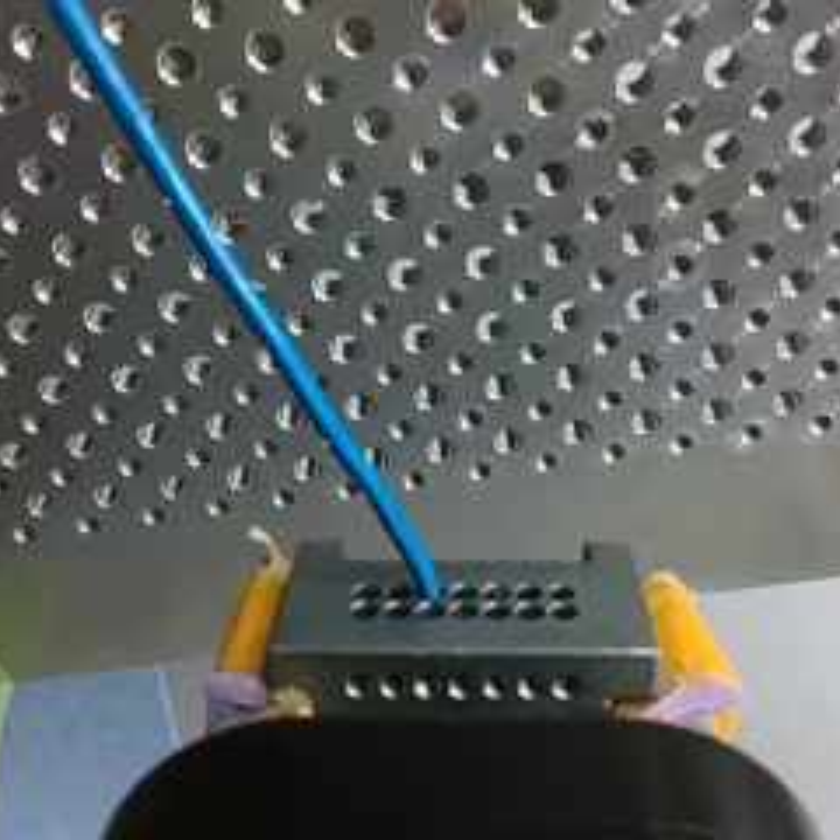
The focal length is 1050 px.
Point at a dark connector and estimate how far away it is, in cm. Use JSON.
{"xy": [460, 649], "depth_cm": 10.9}
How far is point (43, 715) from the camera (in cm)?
40.5
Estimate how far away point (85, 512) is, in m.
0.317
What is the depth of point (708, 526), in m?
0.332
